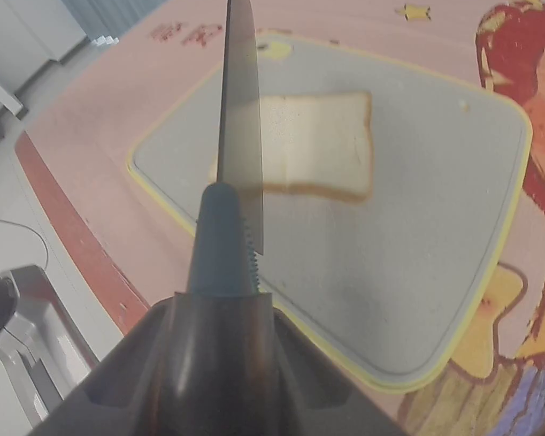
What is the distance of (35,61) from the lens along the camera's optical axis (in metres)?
2.124

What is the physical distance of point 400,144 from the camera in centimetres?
16.5

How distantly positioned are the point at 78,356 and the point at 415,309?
365 mm

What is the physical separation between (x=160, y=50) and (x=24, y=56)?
3475mm

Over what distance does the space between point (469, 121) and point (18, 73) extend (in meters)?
3.872

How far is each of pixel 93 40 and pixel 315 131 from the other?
3578 mm

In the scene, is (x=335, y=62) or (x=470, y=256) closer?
(x=470, y=256)

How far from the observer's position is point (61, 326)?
0.995 feet

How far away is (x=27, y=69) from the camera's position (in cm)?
211.2

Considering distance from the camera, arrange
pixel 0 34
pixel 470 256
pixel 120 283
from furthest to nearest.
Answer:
1. pixel 0 34
2. pixel 120 283
3. pixel 470 256

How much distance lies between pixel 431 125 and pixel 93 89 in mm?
386

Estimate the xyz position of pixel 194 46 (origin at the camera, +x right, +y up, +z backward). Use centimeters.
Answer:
(-8.7, 20.0, -27.6)

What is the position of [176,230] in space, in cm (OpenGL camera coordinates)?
(-6.3, -1.0, -17.8)

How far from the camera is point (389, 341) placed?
12.7 centimetres

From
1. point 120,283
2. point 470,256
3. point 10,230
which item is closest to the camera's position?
point 470,256

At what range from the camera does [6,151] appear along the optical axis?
185.9cm

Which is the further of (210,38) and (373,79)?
(210,38)

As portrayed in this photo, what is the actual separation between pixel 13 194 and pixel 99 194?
7.367ft

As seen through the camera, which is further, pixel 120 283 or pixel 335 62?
pixel 335 62

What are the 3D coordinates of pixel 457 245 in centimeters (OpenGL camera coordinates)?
(9.6, -1.7, -13.6)

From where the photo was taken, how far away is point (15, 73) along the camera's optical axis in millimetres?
2027

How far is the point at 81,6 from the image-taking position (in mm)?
1769

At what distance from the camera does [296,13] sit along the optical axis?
26.0 cm
